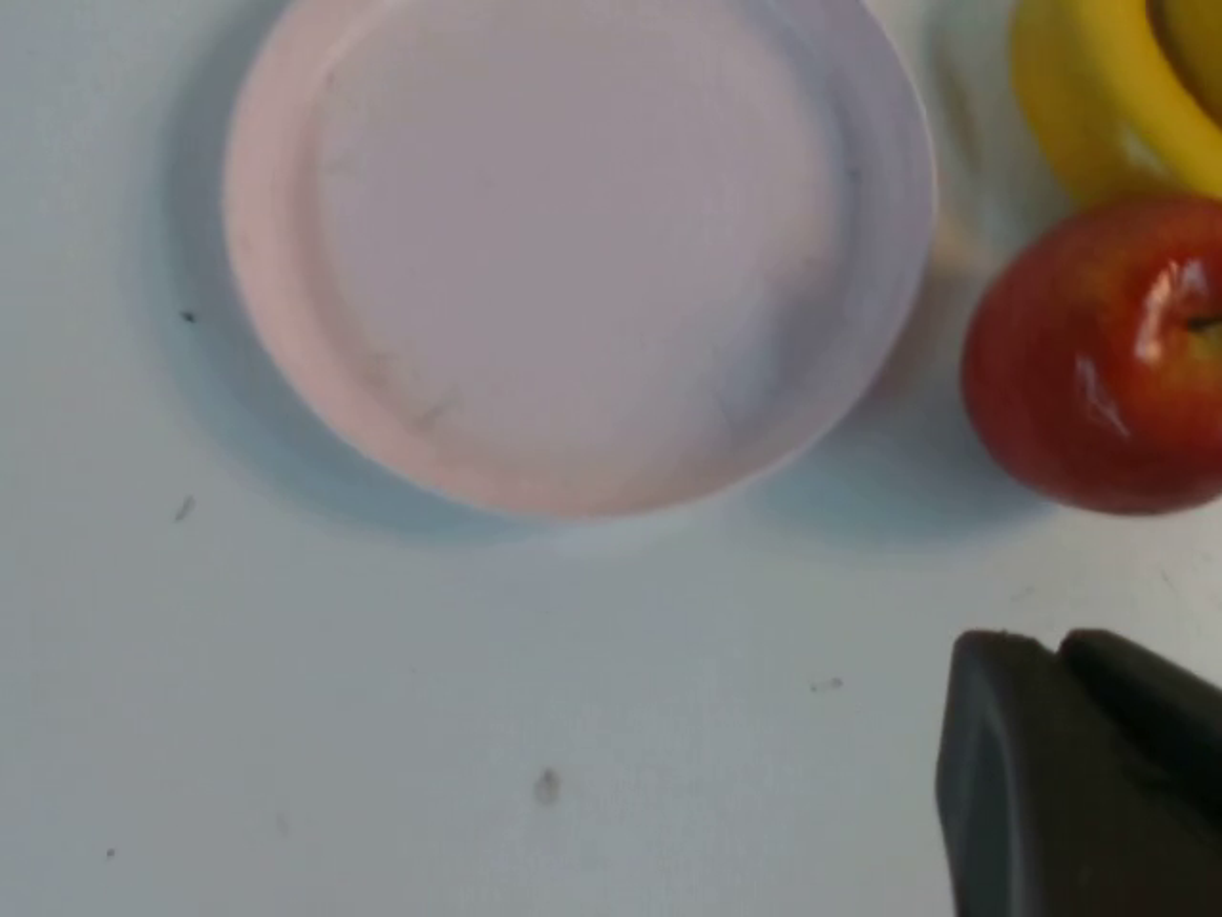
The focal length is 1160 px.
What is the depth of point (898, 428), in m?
0.322
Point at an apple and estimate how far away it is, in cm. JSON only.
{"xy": [1096, 365], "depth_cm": 25.6}
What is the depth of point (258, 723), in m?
0.291
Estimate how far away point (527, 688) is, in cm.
29.9
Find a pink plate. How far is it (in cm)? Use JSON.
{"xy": [575, 251], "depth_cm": 32.2}
